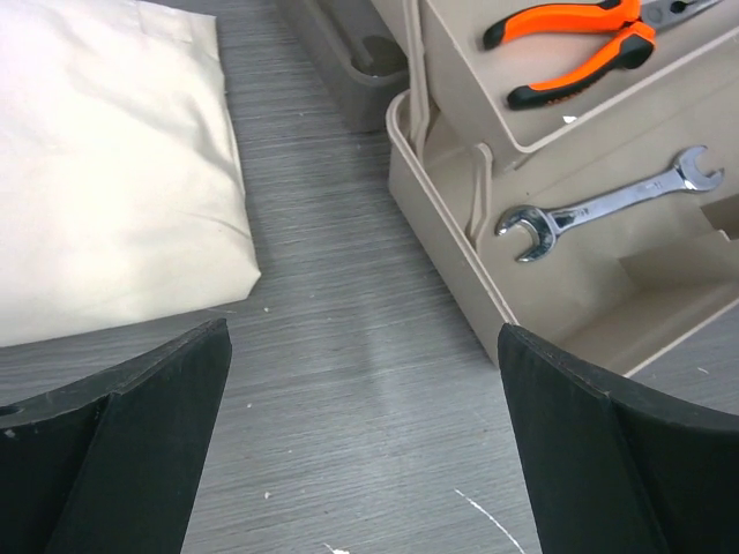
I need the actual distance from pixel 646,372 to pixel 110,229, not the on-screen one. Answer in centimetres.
43.2 cm
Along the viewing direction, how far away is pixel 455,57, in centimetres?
22.3 cm
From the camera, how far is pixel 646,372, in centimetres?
37.9 cm
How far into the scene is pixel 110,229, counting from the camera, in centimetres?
30.7 cm
